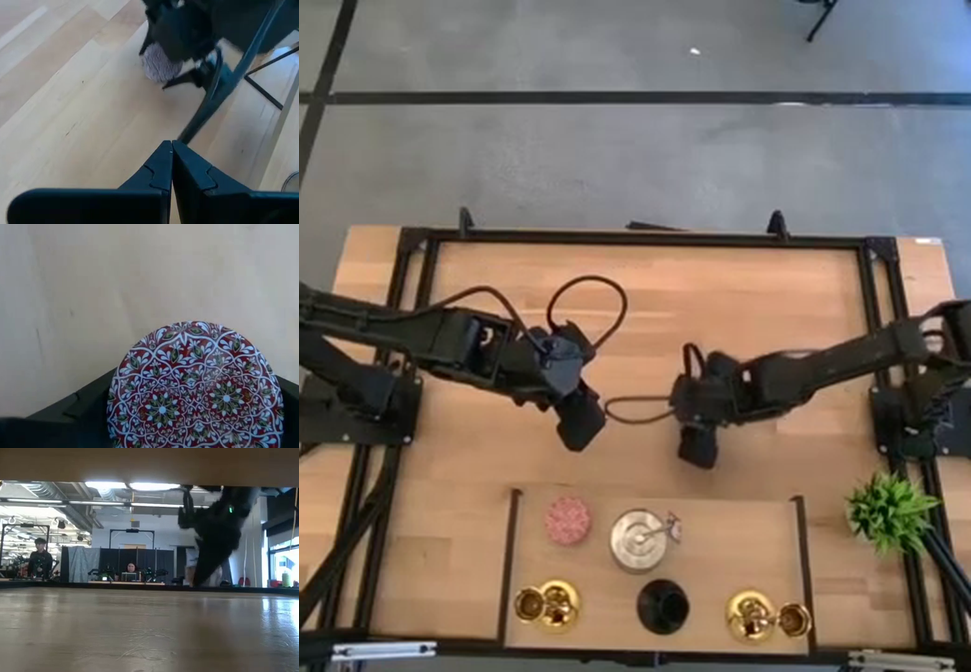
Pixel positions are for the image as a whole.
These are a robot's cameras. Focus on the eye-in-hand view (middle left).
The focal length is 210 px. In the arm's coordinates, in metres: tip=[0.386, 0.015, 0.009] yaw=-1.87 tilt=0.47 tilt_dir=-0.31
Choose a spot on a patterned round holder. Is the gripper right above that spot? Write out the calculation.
Patterned round holder: pixel (195, 389)
Where the gripper would land: (191, 375)
Gap right in the picture ≈ -0.001 m
Gap up in the picture ≈ -0.003 m
Picture right, in the arm's axes = (cos(yaw), sin(yaw)) = (cos(-1.87), sin(-1.87)) = (-0.295, -0.956)
Picture up, in the arm's axes = (-sin(yaw), cos(yaw)) = (0.956, -0.295)
Move = gap right * picture right + gap up * picture up = -0.001 * (-0.295, -0.956) + (-0.003) * (0.956, -0.295) = (-0.003, 0.002) m
Target = tip + move = (0.386, 0.015) + (-0.003, 0.002) = (0.383, 0.017) m
Length of the move = sqrt((-0.003)^2 + 0.002^2) = 0.004 m
Lined up (within 0.02 m)? 0.004 < 0.02, so yes
